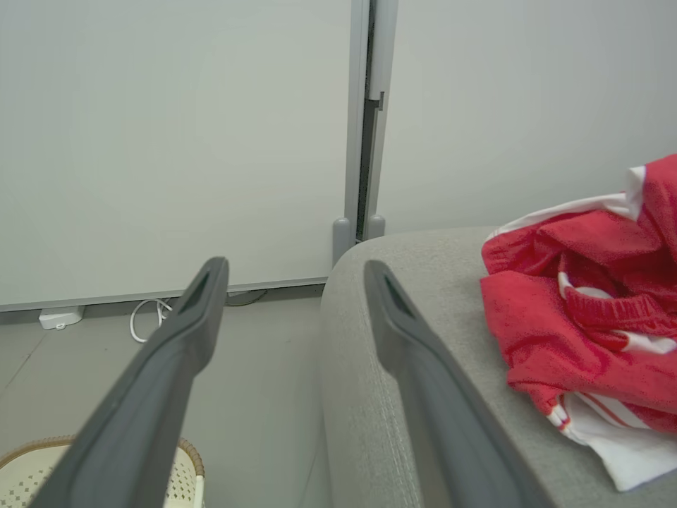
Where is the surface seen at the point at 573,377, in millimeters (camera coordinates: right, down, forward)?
(150, 80, 234)

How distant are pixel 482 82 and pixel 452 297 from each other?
500mm

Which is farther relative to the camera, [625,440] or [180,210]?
[180,210]

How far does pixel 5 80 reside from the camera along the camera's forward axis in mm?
508

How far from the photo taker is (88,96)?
551 mm

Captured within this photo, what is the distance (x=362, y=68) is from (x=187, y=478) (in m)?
0.712

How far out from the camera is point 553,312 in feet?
0.872

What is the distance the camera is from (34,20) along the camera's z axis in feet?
1.563

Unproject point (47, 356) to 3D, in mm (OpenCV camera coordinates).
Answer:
(-668, 238, 710)

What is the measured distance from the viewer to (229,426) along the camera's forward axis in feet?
2.020

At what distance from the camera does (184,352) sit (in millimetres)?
74

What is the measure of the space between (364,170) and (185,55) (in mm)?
404

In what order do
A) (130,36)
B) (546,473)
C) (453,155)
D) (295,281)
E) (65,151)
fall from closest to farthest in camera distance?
(546,473), (130,36), (65,151), (453,155), (295,281)

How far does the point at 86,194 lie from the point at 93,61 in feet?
0.832

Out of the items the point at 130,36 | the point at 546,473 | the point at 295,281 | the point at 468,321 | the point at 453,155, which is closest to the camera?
the point at 546,473

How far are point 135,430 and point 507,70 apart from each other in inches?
31.47

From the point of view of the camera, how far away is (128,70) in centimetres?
54.5

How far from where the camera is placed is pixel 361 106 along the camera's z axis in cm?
66.4

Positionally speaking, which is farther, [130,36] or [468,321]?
[130,36]

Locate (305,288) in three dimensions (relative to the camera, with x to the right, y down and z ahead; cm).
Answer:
(-9.3, 9.5, 95.9)

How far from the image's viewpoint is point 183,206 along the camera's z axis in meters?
0.695

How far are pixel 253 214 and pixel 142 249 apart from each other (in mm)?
266

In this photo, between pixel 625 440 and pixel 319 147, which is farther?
pixel 319 147
